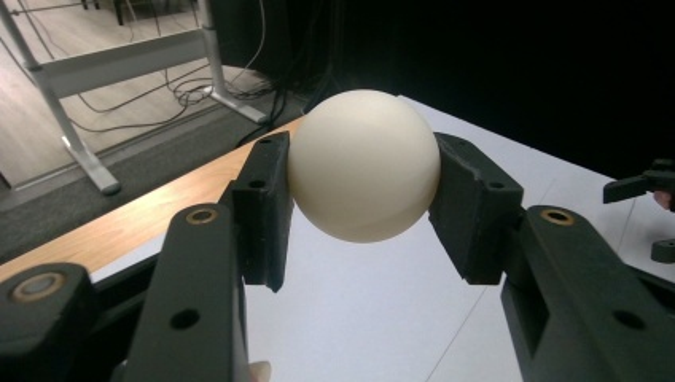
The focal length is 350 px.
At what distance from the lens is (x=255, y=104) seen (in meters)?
2.041

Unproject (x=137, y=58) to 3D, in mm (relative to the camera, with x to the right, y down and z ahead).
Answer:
(-926, -619, 1592)

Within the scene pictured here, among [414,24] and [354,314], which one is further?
[414,24]

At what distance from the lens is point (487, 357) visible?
0.294 metres

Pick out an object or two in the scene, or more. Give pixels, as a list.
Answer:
- cream ball (363, 164)

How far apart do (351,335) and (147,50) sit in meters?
1.774

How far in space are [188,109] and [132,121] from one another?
0.969ft

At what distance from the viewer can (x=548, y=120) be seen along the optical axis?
3.418ft

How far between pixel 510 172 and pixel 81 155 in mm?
1735

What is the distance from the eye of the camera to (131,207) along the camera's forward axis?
442 millimetres

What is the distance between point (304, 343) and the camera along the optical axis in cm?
29.6

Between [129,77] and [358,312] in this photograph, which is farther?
[129,77]

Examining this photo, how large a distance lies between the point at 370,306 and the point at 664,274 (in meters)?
0.326

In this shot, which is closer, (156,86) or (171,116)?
(171,116)

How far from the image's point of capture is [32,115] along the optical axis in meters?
1.847

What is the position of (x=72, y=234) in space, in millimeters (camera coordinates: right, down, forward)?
(-311, 51, 403)

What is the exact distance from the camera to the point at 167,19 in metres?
2.902

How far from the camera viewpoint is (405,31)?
1410 mm
